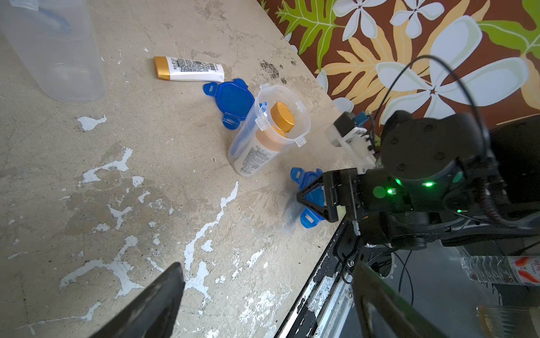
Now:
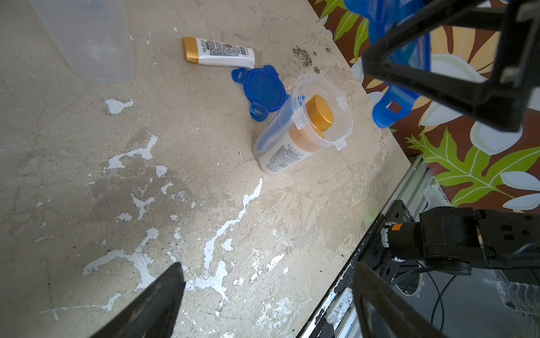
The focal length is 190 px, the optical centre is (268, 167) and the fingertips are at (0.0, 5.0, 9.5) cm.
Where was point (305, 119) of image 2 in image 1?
[267, 122]
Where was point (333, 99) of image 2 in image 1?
[293, 103]
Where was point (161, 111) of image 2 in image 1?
[135, 125]
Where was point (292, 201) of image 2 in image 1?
[268, 200]
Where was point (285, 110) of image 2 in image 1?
[251, 116]
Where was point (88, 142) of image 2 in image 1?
[61, 158]
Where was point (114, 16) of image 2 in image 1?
[84, 40]
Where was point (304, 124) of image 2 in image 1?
[266, 126]
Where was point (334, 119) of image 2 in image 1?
[295, 121]
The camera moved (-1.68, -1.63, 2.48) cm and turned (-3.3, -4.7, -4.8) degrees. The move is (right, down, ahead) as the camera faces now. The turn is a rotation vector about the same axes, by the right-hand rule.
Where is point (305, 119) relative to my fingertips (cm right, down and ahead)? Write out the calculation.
Same point in image 1: (267, 122)
Lens distortion: small
With the camera's turn undone = (267, 122) rotated by (3.3, 4.7, 4.8) degrees = (287, 111)
Shift in x = 287 - 305 = -18 px
Pixels from centre = 287 - 268 = 19 px
Depth = (focal length · move right - pixels from centre · move ahead) / shift = (190 · (-1.68) - 19 · 2.48) / (-18) = (-319.2 - 47.12) / (-18) = -366.32 / (-18) = 20.4 cm
Right of the camera ≈ 4.0 cm
Down from the camera ≈ -4.7 cm
Offset = (right, down, depth) - fingertips = (4.0, -4.7, 20.4) - (0.0, 5.0, 9.5) = (4.0, -9.7, 10.9) cm
Between the fingers? no
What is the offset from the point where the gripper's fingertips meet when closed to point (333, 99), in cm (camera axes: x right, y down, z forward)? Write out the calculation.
Same point in image 1: (293, 103)
Lens distortion: small, but non-square pixels can throw off triangulation
Depth by eye ≈ 23.6 cm
Right of the camera ≈ 8.1 cm
Down from the camera ≈ -7.9 cm
Offset = (right, down, depth) - fingertips = (8.1, -7.9, 23.6) - (0.0, 5.0, 9.5) = (8.1, -12.9, 14.1) cm
Between the fingers? no
